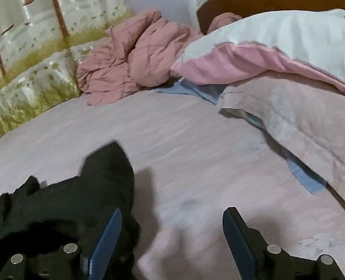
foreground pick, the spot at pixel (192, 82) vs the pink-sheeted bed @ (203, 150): The pink-sheeted bed @ (203, 150)
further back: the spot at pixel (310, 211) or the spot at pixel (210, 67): The spot at pixel (210, 67)
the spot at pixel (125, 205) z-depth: 8.4 inches
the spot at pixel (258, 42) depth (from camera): 10.2 inches
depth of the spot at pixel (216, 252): 7.7 inches
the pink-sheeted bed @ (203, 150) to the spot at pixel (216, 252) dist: 8.3 inches
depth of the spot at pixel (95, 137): 22.1 inches
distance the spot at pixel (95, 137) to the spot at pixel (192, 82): 13.7 inches
